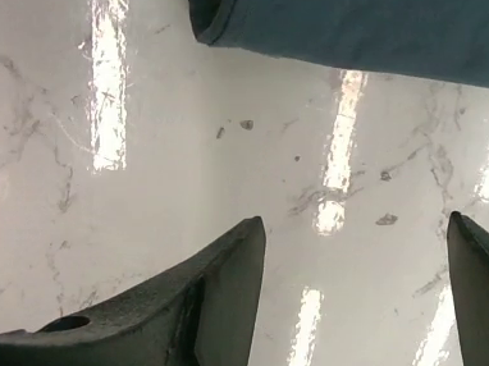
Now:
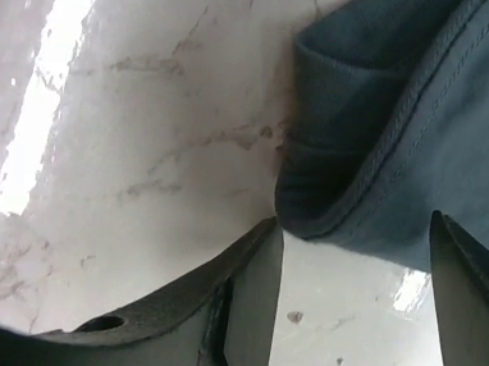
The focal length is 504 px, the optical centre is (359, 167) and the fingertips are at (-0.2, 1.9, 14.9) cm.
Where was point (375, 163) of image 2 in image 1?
out of view
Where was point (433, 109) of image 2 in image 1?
out of view
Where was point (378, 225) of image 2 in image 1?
[261, 22]
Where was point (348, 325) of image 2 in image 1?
[294, 126]
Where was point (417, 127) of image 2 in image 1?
out of view
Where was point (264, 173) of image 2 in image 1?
[178, 7]
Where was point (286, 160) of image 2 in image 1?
out of view
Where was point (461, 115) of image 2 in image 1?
out of view
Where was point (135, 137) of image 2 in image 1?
out of view
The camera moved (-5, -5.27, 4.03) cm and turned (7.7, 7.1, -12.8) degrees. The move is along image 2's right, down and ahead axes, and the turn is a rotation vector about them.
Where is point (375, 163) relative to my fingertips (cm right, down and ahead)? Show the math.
Match in image 1: out of view, so can't triangulate
Depth ≈ 12.6 cm
Right of the camera = (x − centre x) × depth / focal length = (375 − 359) × 12.6 / 504 = 0.4 cm
Down from the camera = (y − centre y) × depth / focal length = (163 − 167) × 12.6 / 504 = -0.1 cm
Offset = (right, down, depth) − fingertips = (0.4, -0.1, 12.6) − (-0.2, 1.9, 14.9) = (0.6, -2.0, -2.3) cm
Is that point where the fingertips would close? no
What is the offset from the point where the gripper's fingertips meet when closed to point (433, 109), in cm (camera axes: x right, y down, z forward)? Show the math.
Match in image 1: out of view, so can't triangulate
Depth ≈ 13.2 cm
Right of the camera = (x − centre x) × depth / focal length = (433 − 359) × 13.2 / 504 = 1.9 cm
Down from the camera = (y − centre y) × depth / focal length = (109 − 167) × 13.2 / 504 = -1.5 cm
Offset = (right, down, depth) − fingertips = (1.9, -1.5, 13.2) − (-0.2, 1.9, 14.9) = (2.1, -3.4, -1.7) cm
Is that point where the fingertips would close? no
